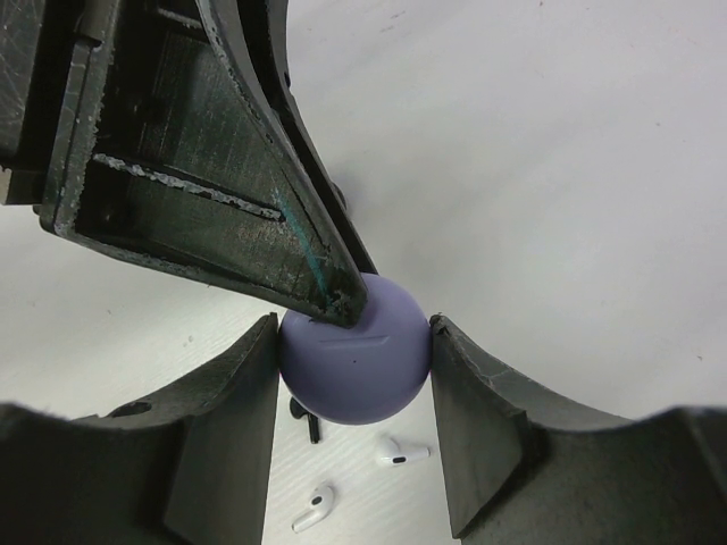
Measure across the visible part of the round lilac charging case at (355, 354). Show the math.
Physical span ≈ 4.7 cm
Edge pixels: (289, 388), (426, 320)
Apparent span = sqrt((426 - 289)^2 + (388 - 320)^2) = 153 px
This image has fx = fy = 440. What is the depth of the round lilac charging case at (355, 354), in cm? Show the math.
Depth = focal length * physical span / apparent span = 440 * 4.7 / 153 = 13.5 cm
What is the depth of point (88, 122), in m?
0.104
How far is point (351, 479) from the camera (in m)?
0.268
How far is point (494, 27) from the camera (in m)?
0.340
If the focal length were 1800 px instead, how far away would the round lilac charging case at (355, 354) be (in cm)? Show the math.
Depth = focal length * physical span / apparent span = 1800 * 4.7 / 153 = 55.3 cm
